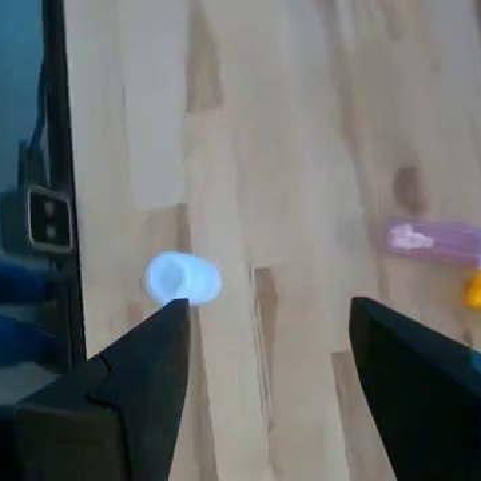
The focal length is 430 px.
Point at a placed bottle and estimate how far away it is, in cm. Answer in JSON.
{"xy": [465, 245], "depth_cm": 27.5}
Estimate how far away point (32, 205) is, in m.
0.297
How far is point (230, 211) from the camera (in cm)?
31.5
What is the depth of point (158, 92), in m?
0.342
